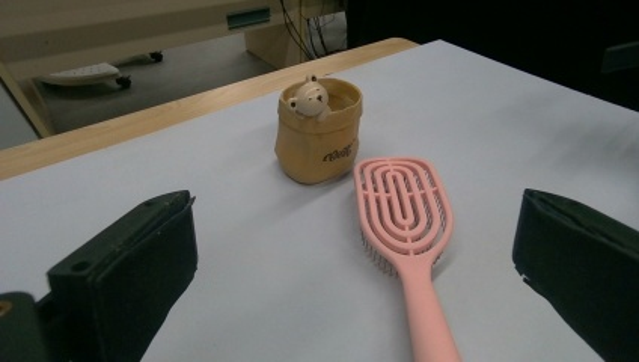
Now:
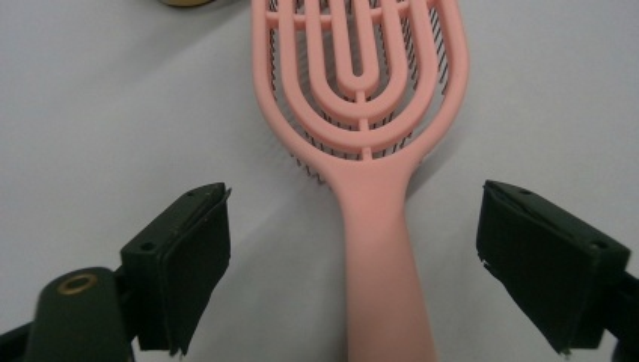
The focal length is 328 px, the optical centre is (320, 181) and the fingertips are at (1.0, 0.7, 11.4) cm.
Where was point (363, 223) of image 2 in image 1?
[413, 284]
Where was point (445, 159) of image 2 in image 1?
[448, 264]
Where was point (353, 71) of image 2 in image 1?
[402, 217]
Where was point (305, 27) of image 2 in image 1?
[379, 198]
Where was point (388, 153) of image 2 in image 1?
[421, 253]
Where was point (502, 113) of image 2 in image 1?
[475, 245]
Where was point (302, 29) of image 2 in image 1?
[378, 199]
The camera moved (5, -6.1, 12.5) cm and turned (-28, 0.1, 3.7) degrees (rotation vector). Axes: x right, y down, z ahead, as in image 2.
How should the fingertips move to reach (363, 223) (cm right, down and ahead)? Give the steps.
In image 1: (413, 284)
Lens distortion: small
Corrected for the turn = (413, 284) rotated by (28, -0.1, -3.7) degrees = (411, 114)
Disparity in y = 114 - 223 = -109 px
Pixels from centre = 114 - 181 = -67 px
Depth = (focal length · move down - pixels from centre · move ahead) / disparity = (328 · (-6.1) - (-67) · 12.5) / (-109) = (-2000.8 - (-837.5)) / (-109) = -1163.3 / (-109) = 10.7 cm
Right of the camera = (x - centre x) · depth / focal length = (363 - 320) · 10.7 / 328 = 1.4 cm
Down from the camera = (y - centre y) · depth / focal length = (223 - 181) · 10.7 / 328 = 1.4 cm
Offset = (right, down, depth) - fingertips = (1.4, 1.4, 10.7) - (1.0, 0.7, 11.4) = (0.4, 0.7, -0.7) cm
Between the fingers? yes
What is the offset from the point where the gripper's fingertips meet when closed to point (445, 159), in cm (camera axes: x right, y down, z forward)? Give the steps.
In image 1: (448, 264)
Lens distortion: small
Corrected for the turn = (448, 264) rotated by (28, -0.1, -3.7) degrees = (448, 92)
Disparity in y = 92 - 159 = -67 px
Pixels from centre = 92 - 181 = -89 px
Depth = (focal length · move down - pixels from centre · move ahead) / disparity = (328 · (-6.1) - (-89) · 12.5) / (-67) = (-2000.8 - (-1112.5)) / (-67) = -888.3 / (-67) = 13.3 cm
Right of the camera = (x - centre x) · depth / focal length = (445 - 320) · 13.3 / 328 = 5.1 cm
Down from the camera = (y - centre y) · depth / focal length = (159 - 181) · 13.3 / 328 = -0.9 cm
Offset = (right, down, depth) - fingertips = (5.1, -0.9, 13.3) - (1.0, 0.7, 11.4) = (4.1, -1.6, 1.9) cm
Between the fingers? no
